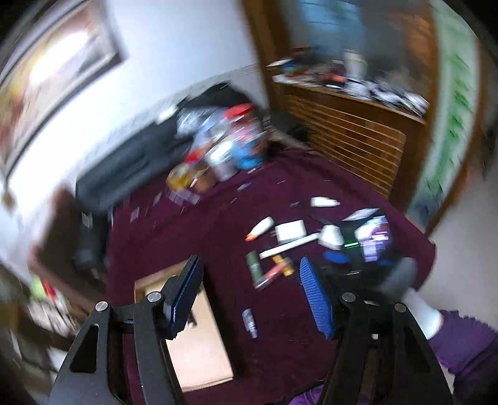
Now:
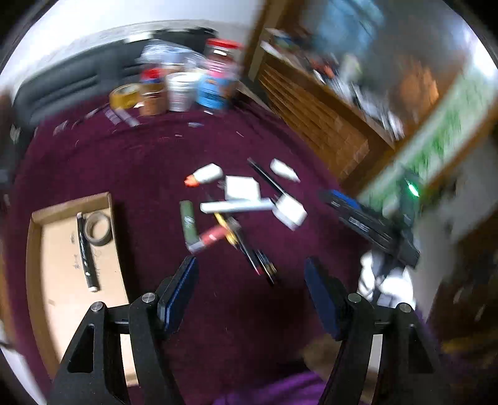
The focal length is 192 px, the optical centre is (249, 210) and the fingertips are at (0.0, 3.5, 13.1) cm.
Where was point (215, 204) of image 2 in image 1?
[272, 250]
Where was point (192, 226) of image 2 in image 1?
[258, 269]
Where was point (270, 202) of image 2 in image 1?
[315, 234]
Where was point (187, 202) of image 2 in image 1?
[251, 253]
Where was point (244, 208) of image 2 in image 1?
[294, 245]
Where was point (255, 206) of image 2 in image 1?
[303, 241]
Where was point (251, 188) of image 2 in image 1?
[296, 229]
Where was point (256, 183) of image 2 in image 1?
[301, 222]
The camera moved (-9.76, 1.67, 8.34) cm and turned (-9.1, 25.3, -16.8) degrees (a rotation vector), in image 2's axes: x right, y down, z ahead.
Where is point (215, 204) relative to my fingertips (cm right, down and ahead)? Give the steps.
Same point in image 1: (272, 250)
Lens distortion: small
Without the rotation = (272, 250) rotated by (9.1, -25.3, 16.8) degrees = (178, 212)
Parallax in x = 178 − 215 = -37 px
Pixels from centre = 178 − 249 = -71 px
Depth = (focal length × move right − pixels from centre × move ahead) ÷ parallax = (192 × (-9.76) − (-71) × 8.34) ÷ (-37) = (-1873.92 − (-592.14)) ÷ (-37) = -1281.78 ÷ (-37) = 34.6 cm
Right of the camera ≈ -6.3 cm
Down from the camera ≈ -1.0 cm
Offset = (right, down, depth) − fingertips = (-6.3, -1.0, 34.6) − (0.0, 3.5, 13.1) = (-6.3, -4.5, 21.5) cm
Is that point where the fingertips would close? no
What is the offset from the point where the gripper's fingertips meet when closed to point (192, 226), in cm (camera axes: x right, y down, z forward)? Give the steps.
Same point in image 1: (258, 269)
Lens distortion: small
Without the rotation = (258, 269) rotated by (9.1, -25.3, 16.8) degrees = (157, 228)
Parallax in x = 157 − 192 = -35 px
Pixels from centre = 157 − 249 = -92 px
Depth = (focal length × move right − pixels from centre × move ahead) ÷ parallax = (192 × (-9.76) − (-92) × 8.34) ÷ (-35) = (-1873.92 − (-767.28)) ÷ (-35) = -1106.64 ÷ (-35) = 31.6 cm
Right of the camera ≈ -9.9 cm
Down from the camera ≈ 2.8 cm
Offset = (right, down, depth) − fingertips = (-9.9, 2.8, 31.6) − (0.0, 3.5, 13.1) = (-9.9, -0.7, 18.5) cm
Is that point where the fingertips would close? no
